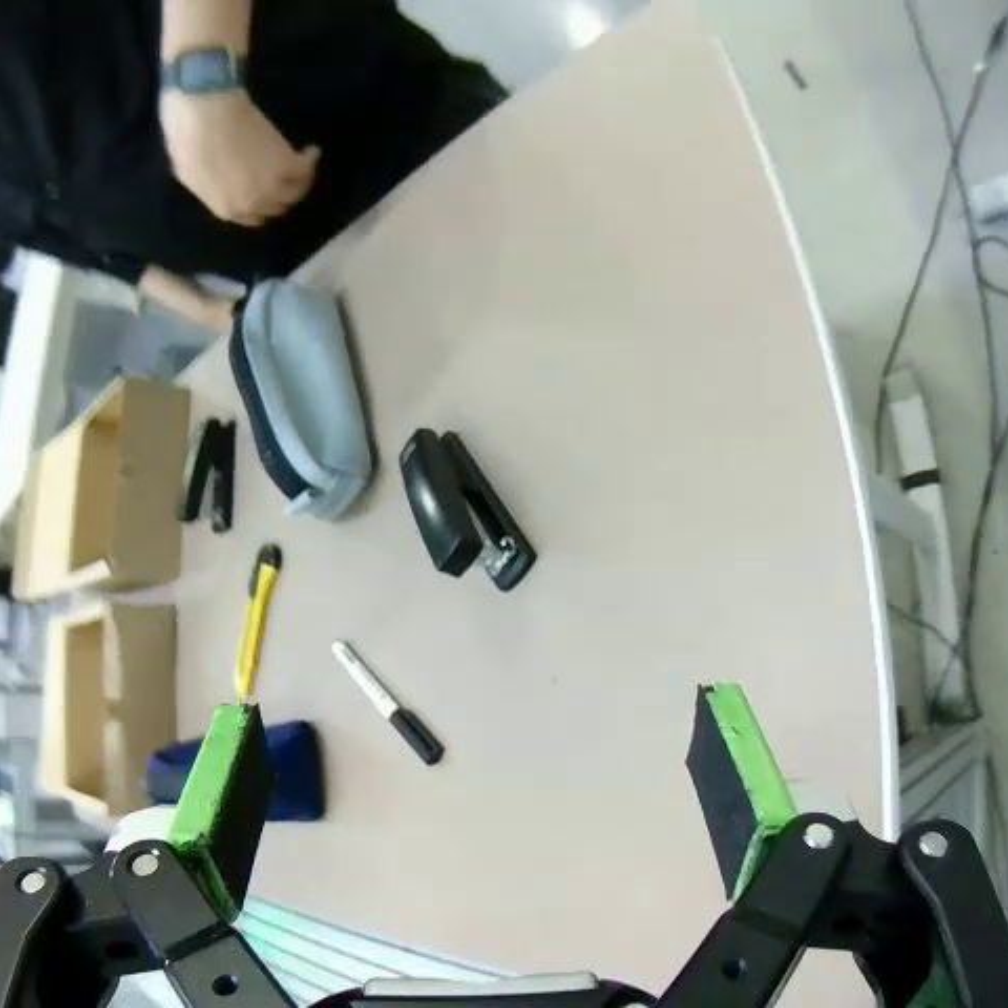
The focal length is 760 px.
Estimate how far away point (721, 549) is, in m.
0.356
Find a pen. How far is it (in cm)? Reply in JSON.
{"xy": [402, 719], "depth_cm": 50.8}
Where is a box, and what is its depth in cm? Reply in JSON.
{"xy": [118, 523], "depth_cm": 80.8}
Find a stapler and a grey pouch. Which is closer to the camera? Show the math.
Stapler: pixel (467, 526), depth ≈ 43.1 cm
Grey pouch: pixel (286, 347), depth ≈ 58.9 cm
Compare the depths: 43.1 < 58.9
Closer: stapler
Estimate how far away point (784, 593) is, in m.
0.328
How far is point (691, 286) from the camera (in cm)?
38.5
